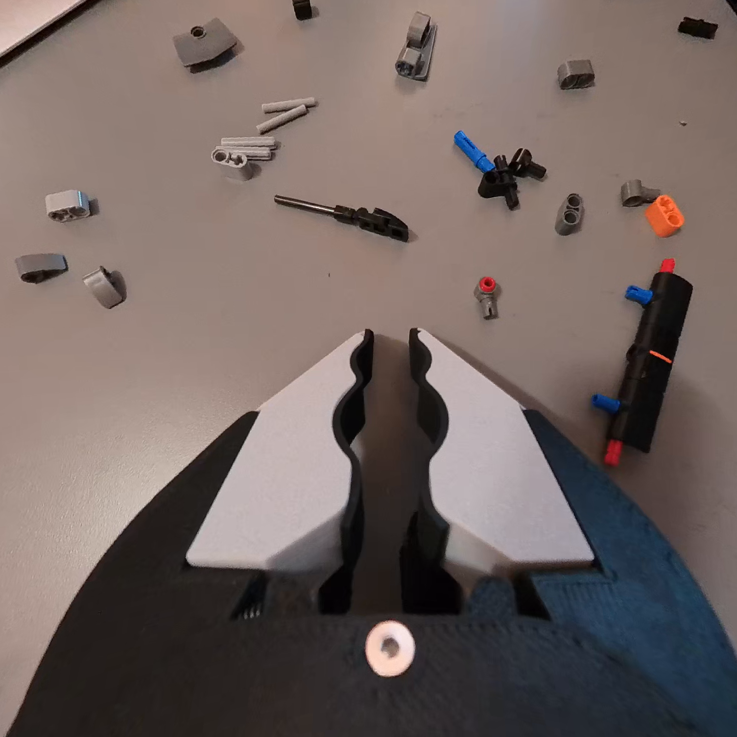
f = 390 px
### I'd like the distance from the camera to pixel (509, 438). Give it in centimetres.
8.4 centimetres.

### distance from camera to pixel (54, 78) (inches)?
7.7 inches.

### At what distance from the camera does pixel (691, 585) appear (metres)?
0.056 metres.

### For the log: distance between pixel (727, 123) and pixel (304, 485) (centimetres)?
24.4 centimetres.

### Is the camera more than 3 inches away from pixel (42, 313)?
Yes.

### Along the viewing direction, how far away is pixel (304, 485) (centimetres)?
7.6 centimetres.

